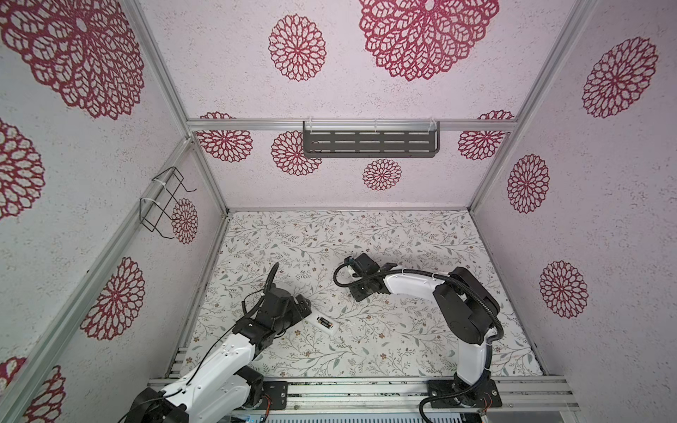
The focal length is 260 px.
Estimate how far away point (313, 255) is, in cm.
107.5
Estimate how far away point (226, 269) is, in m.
1.03
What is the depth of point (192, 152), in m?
1.00
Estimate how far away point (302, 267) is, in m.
1.04
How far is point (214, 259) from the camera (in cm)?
108.0
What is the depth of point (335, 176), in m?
1.14
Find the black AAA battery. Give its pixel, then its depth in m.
(324, 322), 0.877 m
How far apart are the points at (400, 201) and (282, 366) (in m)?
0.87
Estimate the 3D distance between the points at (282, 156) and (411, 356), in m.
0.87
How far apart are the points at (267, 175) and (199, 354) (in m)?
0.72
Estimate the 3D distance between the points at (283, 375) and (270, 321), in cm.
25.6
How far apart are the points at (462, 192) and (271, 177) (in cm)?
87.9
